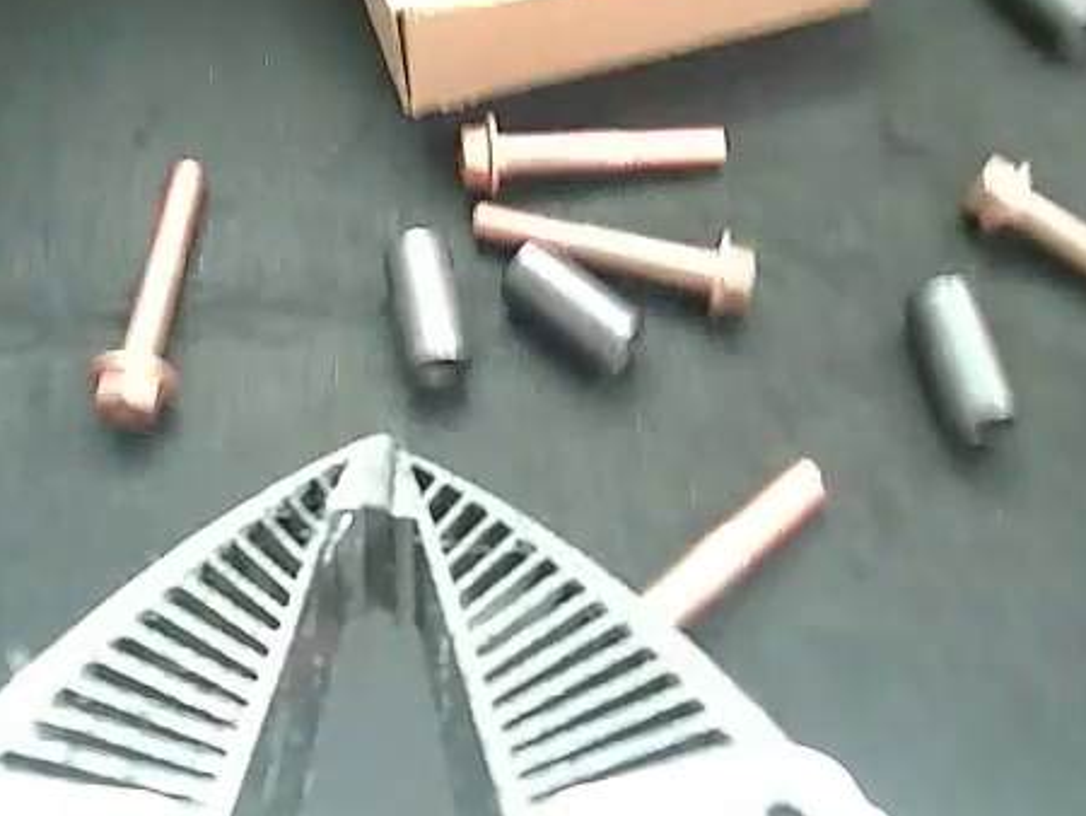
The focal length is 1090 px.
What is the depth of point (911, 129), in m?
0.311
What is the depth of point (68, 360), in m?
0.267
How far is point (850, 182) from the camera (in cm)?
30.1
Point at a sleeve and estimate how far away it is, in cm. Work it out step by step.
Pixel: (425, 305)
Endpoints: (415, 225), (438, 388)
Apparent size = √((438 - 415)² + (388 - 225)²) = 165 px
Actual size ≈ 4.0 cm
Distance from the camera = focal length · actual size / apparent size = 1090 · 4.0 / 165 = 26.4 cm
